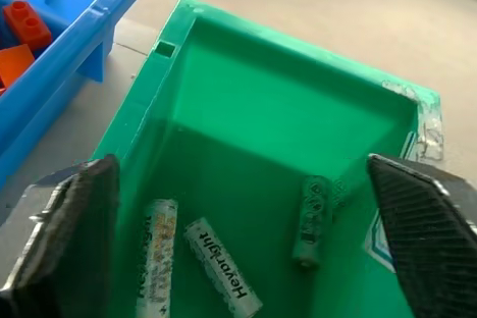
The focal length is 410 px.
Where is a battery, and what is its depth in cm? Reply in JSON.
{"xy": [227, 279], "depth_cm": 18.4}
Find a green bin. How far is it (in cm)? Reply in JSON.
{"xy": [236, 110], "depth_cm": 21.1}
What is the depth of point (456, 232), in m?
0.07
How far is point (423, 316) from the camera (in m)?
0.07
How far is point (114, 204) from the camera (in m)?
0.09
